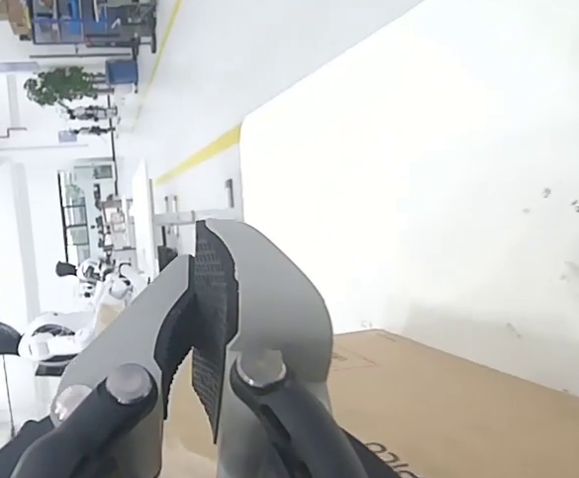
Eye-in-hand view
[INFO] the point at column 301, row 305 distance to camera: 0.099 metres
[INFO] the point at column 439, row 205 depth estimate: 0.386 metres
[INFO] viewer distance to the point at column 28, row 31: 4.540 metres
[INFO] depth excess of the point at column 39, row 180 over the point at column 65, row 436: 6.562 metres
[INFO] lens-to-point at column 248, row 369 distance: 0.084 metres
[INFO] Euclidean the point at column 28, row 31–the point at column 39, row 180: 2.684 metres
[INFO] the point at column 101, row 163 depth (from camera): 6.810 metres
